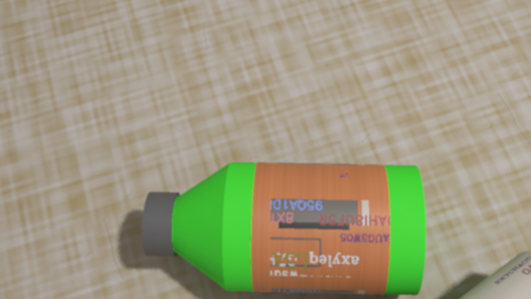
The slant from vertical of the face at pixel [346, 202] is 87 degrees.
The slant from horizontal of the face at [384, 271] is 55 degrees.
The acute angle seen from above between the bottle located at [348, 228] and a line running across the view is 2 degrees.
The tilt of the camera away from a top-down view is 24 degrees.
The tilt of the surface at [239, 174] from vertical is 57 degrees.
